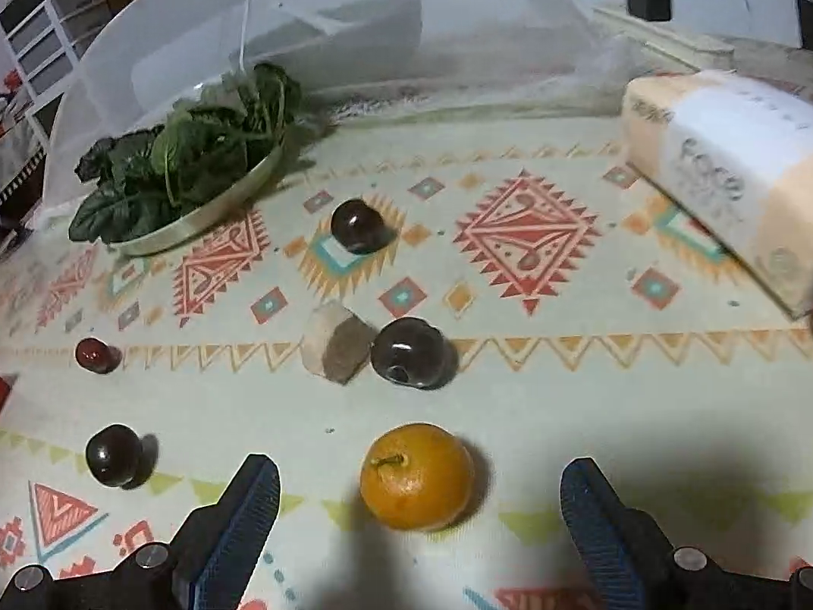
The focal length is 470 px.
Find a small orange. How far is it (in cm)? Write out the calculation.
Pixel: (419, 473)
Edge pixels: (361, 477), (474, 477)
Size in pixels = 474 - 361 = 113 px
True size ≈ 3.3 cm
Distance = focal length * true size / size in pixels = 470 * 3.3 / 113 = 13.7 cm
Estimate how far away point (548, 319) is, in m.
0.184
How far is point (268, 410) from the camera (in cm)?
18.6
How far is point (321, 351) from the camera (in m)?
0.170
